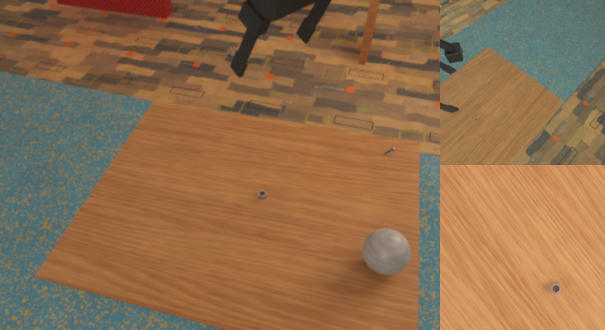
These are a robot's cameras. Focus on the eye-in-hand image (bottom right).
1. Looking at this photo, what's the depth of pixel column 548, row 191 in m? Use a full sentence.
The range from the camera to pixel column 548, row 191 is 0.323 m.
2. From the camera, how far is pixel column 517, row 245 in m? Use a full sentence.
The scene depth at pixel column 517, row 245 is 0.325 m.
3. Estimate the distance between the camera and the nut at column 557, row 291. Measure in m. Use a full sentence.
The distance from the camera to the nut at column 557, row 291 is 0.310 m.
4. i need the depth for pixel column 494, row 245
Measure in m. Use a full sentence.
From where the picture was taken, pixel column 494, row 245 is about 0.328 m away.
